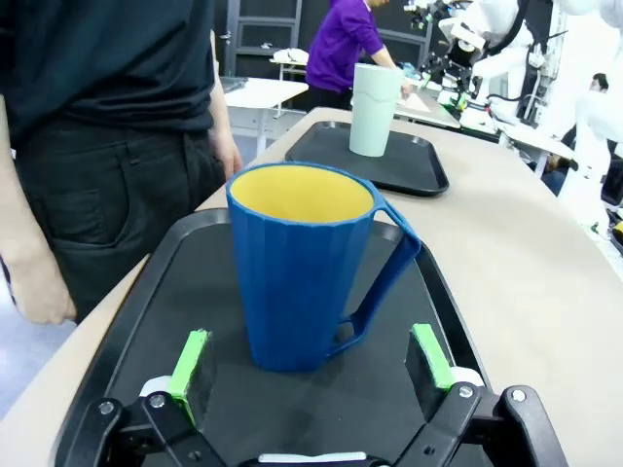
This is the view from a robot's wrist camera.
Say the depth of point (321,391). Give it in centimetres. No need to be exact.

21

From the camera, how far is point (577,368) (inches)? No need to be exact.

9

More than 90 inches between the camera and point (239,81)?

No

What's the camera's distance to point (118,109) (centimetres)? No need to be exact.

33

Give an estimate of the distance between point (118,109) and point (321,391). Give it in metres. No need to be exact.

0.35

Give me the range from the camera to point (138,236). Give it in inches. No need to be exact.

16

